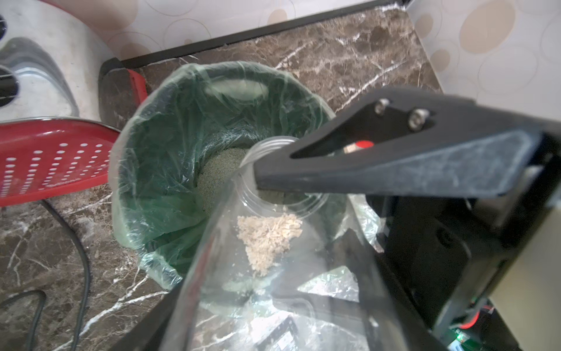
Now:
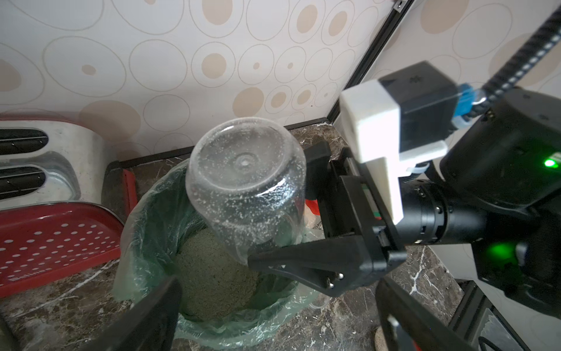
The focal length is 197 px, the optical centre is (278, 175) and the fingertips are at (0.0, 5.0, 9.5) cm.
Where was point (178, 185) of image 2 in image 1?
[175, 107]
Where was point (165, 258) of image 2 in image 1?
[179, 188]
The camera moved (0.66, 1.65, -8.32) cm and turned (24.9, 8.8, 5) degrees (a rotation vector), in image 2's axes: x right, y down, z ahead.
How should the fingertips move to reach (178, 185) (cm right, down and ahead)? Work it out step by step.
Same point in image 1: (175, 107)
Lens distortion: small
Corrected for the turn = (175, 107) rotated by (-24.9, -8.8, -5) degrees = (136, 204)
Shift in x = 136 - 178 = -42 px
Pixels from centre = 136 - 278 = -142 px
Depth = (focal length × move right - pixels from centre × move ahead) / shift = (197 × 0.66 - (-142) × (-8.32)) / (-42) = (130.02 - 1181.44) / (-42) = -1051.42 / (-42) = 25.0 cm
Right of the camera ≈ -12.7 cm
Down from the camera ≈ 1.1 cm
Offset = (right, down, depth) - fingertips = (-12.7, 1.1, 25.0) - (0.0, 5.0, 9.5) = (-12.7, -3.9, 15.5) cm
Between the fingers? no
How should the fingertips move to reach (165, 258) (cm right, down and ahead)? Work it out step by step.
Same point in image 1: (179, 188)
Lens distortion: small, but non-square pixels can throw off triangulation
Estimated depth ≈ 28.1 cm
Right of the camera ≈ -16.2 cm
Down from the camera ≈ 11.1 cm
Offset = (right, down, depth) - fingertips = (-16.2, 11.1, 28.1) - (0.0, 5.0, 9.5) = (-16.2, 6.1, 18.6) cm
Between the fingers? no
